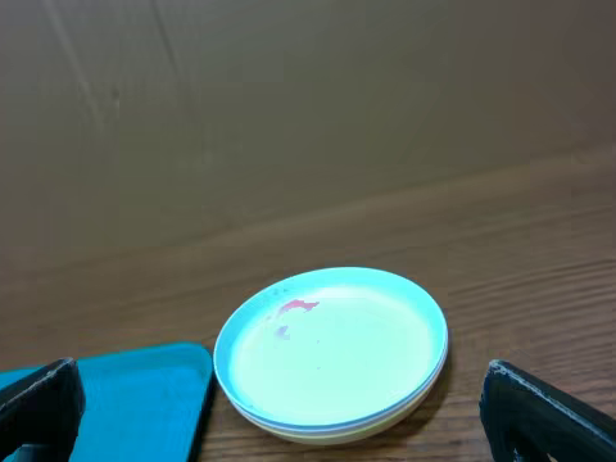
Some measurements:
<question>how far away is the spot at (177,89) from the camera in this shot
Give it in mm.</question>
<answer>approximately 559 millimetres</answer>
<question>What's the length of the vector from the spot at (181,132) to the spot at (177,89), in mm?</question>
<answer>approximately 60 millimetres</answer>
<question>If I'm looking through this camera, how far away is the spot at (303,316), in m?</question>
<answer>approximately 0.389 metres</answer>
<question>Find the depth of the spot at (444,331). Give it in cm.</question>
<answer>approximately 31.2 centimetres</answer>
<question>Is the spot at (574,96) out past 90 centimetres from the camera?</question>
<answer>nope</answer>
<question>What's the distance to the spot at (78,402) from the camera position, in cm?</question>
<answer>approximately 9.2 centimetres</answer>
